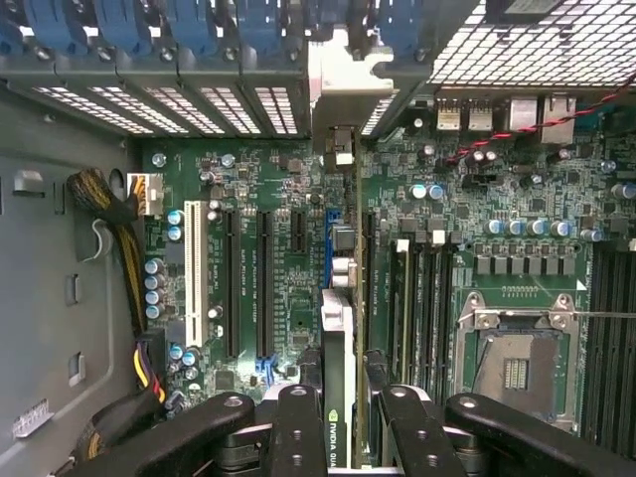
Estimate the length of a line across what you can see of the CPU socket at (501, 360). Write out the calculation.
True span ≈ 7.9 cm
Edge pixels: (455, 359), (579, 362)
Apparent span = √((579 − 455)² + (362 − 359)²) = 124 px
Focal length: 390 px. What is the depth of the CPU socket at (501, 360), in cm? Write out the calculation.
Distance from the camera = focal length × true span / apparent span = 390 × 7.9 / 124 = 24.8 cm
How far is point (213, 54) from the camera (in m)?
0.13
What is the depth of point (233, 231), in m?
0.23
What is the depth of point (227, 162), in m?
0.23
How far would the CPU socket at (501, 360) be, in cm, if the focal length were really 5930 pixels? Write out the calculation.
Distance from the camera = focal length × true span / apparent span = 5930 × 7.9 / 124 = 377.8 cm
